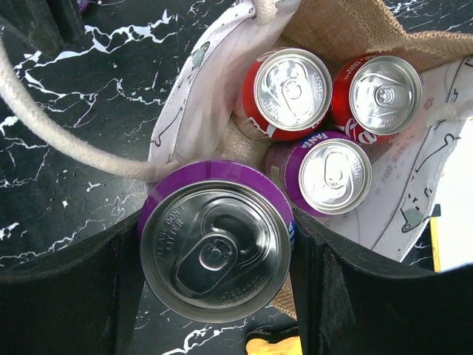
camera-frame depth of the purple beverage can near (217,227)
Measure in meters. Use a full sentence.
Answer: The estimated depth of the purple beverage can near (217,227) from the camera is 0.105 m.
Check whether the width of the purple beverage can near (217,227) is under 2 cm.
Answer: No
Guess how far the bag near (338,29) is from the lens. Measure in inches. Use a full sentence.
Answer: The z-distance from the camera to the bag near (338,29) is 8.1 in.
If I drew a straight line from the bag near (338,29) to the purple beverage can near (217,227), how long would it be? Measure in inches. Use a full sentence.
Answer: The direct distance between the bag near (338,29) and the purple beverage can near (217,227) works out to 7.0 in.
